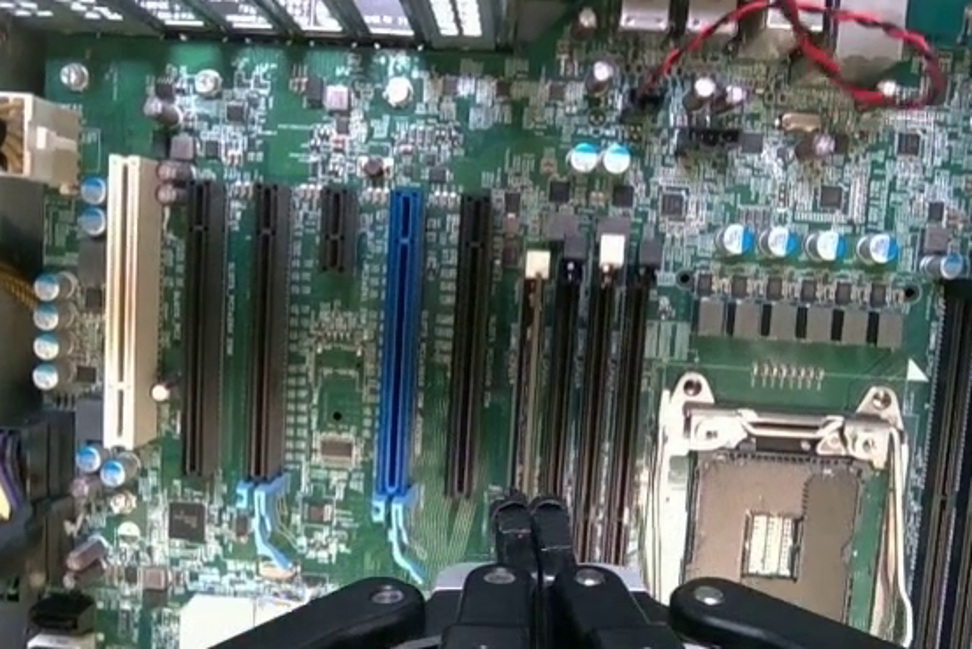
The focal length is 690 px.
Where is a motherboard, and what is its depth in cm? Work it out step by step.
Position in the image: (366, 291)
Endpoints: (41, 359), (940, 306)
Span in pixels = √((940 - 41)² + (359 - 306)²) = 901 px
Actual span ≈ 27.2 cm
Depth = focal length · actual span / span in pixels = 690 · 27.2 / 901 = 20.8 cm
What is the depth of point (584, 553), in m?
0.210
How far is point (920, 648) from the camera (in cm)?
20.8
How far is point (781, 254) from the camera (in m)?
0.195
